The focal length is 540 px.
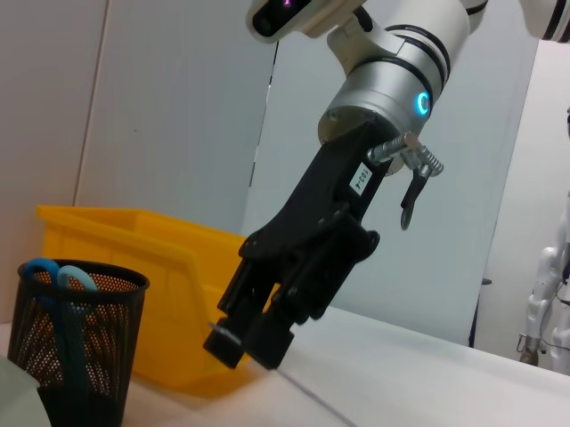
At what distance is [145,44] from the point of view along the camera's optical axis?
2.041 ft

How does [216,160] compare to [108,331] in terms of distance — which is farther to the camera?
[216,160]

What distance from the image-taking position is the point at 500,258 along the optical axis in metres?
2.291

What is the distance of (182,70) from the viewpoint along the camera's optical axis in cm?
69.2

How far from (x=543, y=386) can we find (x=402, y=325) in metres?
0.227

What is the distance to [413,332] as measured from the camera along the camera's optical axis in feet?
2.628

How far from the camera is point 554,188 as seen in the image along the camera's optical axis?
2.215 metres

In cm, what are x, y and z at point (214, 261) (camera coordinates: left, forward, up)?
(6.8, 57.1, -4.9)

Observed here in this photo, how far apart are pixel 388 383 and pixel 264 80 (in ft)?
1.760

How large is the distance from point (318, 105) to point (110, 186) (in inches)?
15.71

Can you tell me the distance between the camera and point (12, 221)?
1.686 feet

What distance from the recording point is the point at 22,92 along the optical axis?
492 millimetres

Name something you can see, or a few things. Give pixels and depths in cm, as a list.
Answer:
- ruler (298,388): 51.5 cm

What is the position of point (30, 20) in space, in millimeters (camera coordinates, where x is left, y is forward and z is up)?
(219, 483, 173)

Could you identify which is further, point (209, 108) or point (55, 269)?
point (209, 108)

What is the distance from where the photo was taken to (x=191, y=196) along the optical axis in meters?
0.776

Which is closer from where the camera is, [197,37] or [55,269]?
[55,269]

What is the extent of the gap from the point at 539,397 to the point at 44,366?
54.1cm
